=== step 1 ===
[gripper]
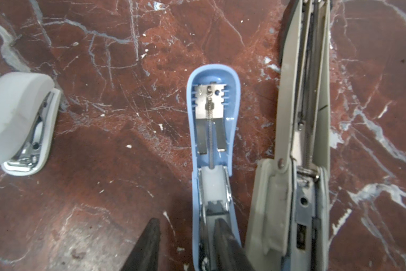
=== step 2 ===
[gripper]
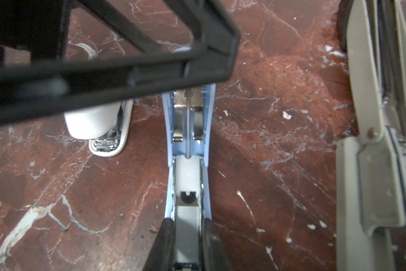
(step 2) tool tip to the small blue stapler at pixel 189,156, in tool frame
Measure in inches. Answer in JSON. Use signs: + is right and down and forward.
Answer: {"right_in": 0.1, "down_in": -1.0, "forward_in": 0.8}
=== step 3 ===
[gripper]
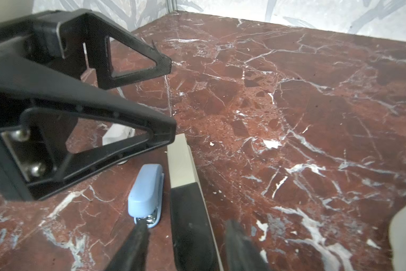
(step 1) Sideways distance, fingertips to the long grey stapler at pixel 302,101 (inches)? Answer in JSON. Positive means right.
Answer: {"right_in": 2.9}
